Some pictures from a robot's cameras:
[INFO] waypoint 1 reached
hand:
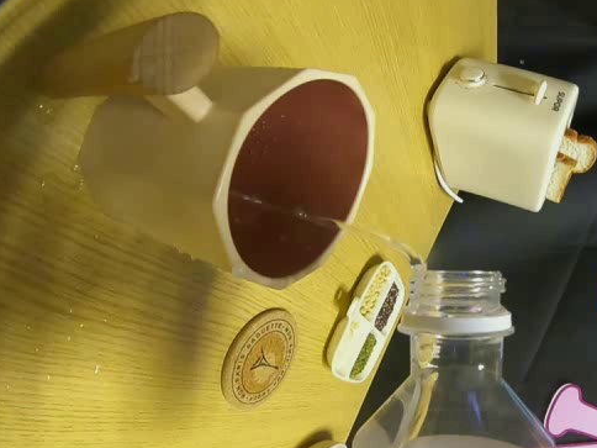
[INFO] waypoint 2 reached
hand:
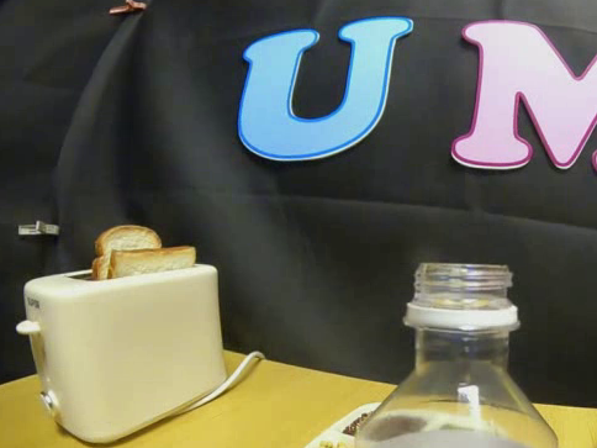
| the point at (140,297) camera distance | 0.364 metres |
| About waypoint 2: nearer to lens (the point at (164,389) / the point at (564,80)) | the point at (164,389) |
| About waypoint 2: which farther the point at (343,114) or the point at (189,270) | the point at (343,114) |
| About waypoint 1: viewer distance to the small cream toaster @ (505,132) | 0.390 metres |
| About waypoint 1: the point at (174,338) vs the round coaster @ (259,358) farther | the round coaster @ (259,358) |
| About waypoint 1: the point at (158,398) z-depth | 0.210 metres |
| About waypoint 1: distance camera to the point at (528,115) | 0.369 metres |
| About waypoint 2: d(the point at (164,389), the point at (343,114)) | 0.509 metres |
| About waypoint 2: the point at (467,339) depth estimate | 0.092 metres |
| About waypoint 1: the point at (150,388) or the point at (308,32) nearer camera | the point at (150,388) |
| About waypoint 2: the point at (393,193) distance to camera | 0.579 metres |
